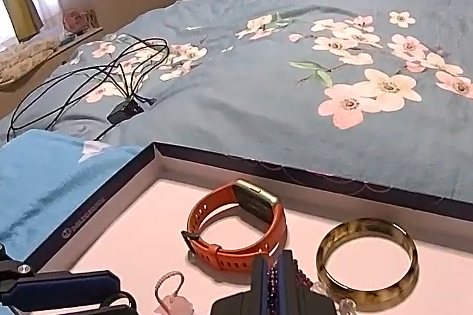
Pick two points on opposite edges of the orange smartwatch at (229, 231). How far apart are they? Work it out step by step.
Real span ≈ 6.4 cm
Endpoints: (197, 257), (274, 195)
Span in the image = √((274 − 197)² + (257 − 195)²) = 99 px
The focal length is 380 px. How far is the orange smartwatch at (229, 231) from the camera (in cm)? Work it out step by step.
Depth = focal length × real span / span in the image = 380 × 6.4 / 99 = 24.6 cm
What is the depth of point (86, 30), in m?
2.269
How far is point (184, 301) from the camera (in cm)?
21.8
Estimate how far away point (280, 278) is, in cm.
10.6
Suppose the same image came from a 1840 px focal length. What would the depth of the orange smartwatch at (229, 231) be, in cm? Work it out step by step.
Depth = focal length × real span / span in the image = 1840 × 6.4 / 99 = 118.9 cm
